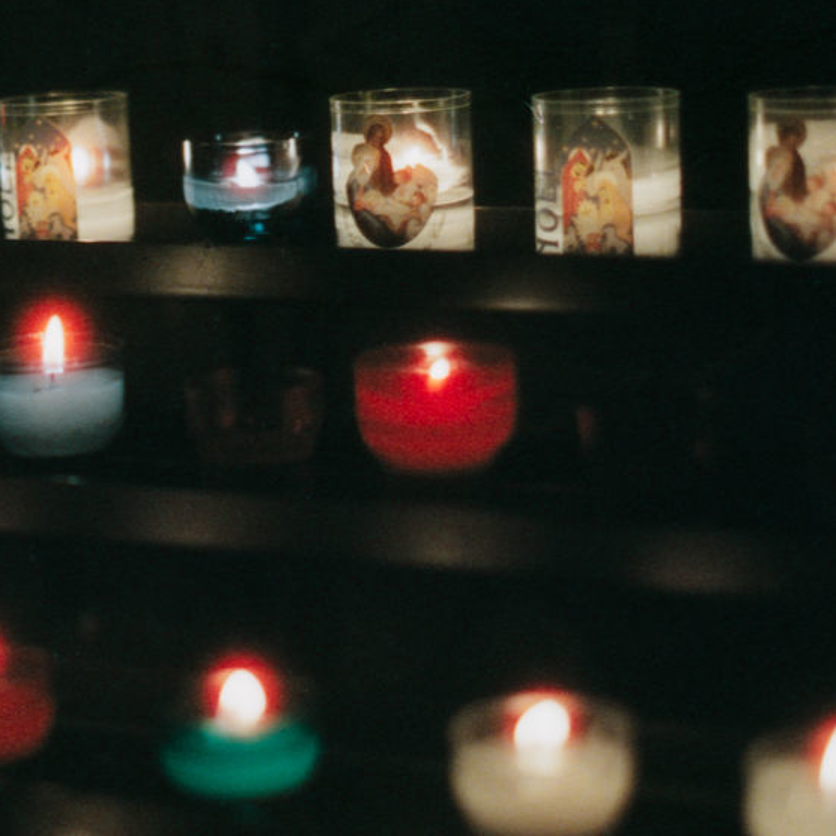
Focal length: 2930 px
By my estimate, the lit candle at (x=543, y=767) is 1074 mm from the camera.
The straight-line distance between the red candle in glass at (x=435, y=405) and the lit candle at (x=543, y=767) is 139 mm.
By my estimate, the red candle in glass at (x=435, y=405) is 1072 mm from the camera.
The distance from the camera to the point at (x=253, y=444) comes out to 1110 mm.
The point at (x=790, y=557) appears at a camera distance of 1004 mm.
The point at (x=755, y=453) appears at a camera distance of 1051 mm.
The depth at the point at (x=23, y=394) is 1134 mm.
